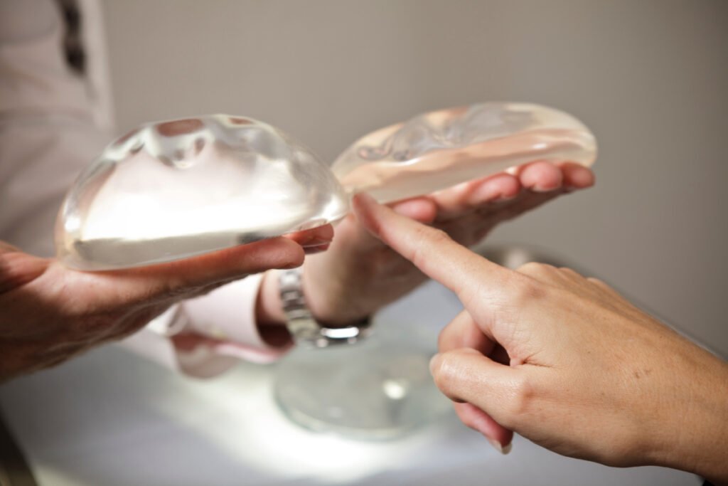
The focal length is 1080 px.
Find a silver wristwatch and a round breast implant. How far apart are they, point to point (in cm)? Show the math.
Silver wristwatch: pixel (307, 321), depth ≈ 63.6 cm
Round breast implant: pixel (193, 193), depth ≈ 44.6 cm
Difference across the image ≈ 7.6 cm
Depth difference = 63.6 − 44.6 = 19.0 cm
Straight-line distance = √(difference across the image² + depth difference²) = √(7.6² + 19.0²) = 20.5 cm
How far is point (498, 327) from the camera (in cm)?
44.4
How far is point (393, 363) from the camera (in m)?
0.61
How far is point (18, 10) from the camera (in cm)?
67.5
